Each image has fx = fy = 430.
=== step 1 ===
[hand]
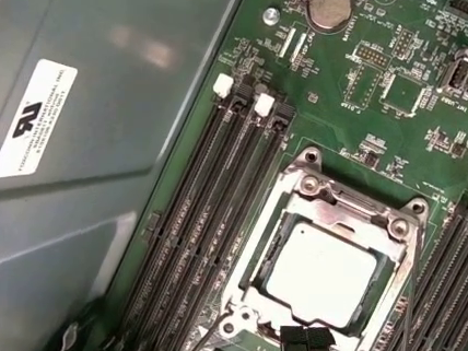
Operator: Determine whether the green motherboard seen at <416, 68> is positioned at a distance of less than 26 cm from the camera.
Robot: Yes
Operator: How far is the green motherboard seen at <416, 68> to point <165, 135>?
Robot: 12 cm
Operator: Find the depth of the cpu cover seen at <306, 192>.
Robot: 20 cm
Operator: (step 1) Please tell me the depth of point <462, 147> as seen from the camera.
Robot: 19 cm
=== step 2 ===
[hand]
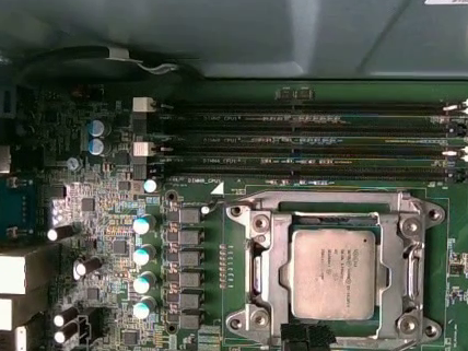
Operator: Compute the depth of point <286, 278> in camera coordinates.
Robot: 20 cm
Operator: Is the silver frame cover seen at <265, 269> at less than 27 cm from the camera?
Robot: Yes
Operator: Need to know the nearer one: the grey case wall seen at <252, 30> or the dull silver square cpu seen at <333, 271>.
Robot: The grey case wall
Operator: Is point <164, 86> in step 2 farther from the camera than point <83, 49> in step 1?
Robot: Yes
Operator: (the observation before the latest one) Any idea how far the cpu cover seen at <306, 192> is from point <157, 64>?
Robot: 9 cm
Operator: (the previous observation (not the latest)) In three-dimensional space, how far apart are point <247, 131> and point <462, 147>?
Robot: 10 cm
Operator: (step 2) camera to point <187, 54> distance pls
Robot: 18 cm
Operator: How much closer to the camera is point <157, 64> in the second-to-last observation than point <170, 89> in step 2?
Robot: 5 cm
